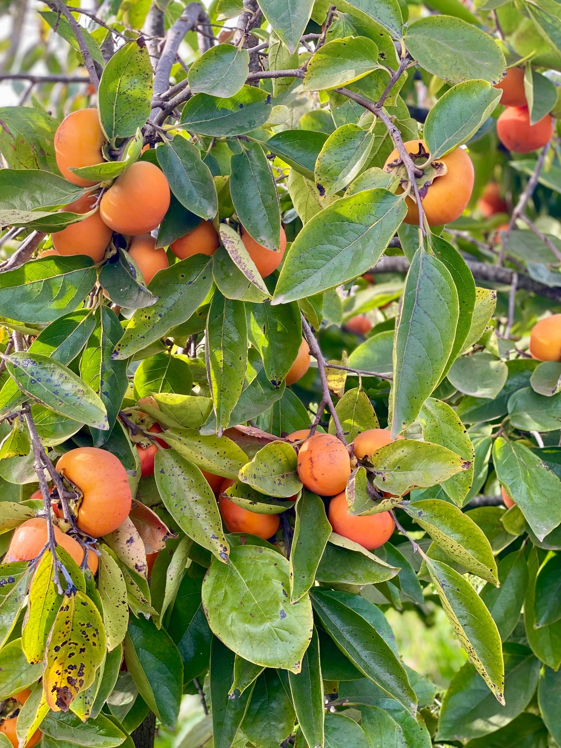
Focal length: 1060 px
Operator: Grasp planning: width of the persimmon calyx at column 420, row 170, in cm?
Robot: I'd estimate 5.3 cm.
Operator: Can you estimate how wide the ripe persimmon at column 441, row 186 actually is, in cm?
Robot: I'd say 7.4 cm.
Operator: Can you estimate how long the cluster of persimmons at column 130, row 207 is, in cm?
Robot: Roughly 19.8 cm.
Operator: Actual length of the green leaf at column 422, row 337, please. Report lengths in cm.
Robot: Approximately 14.0 cm.
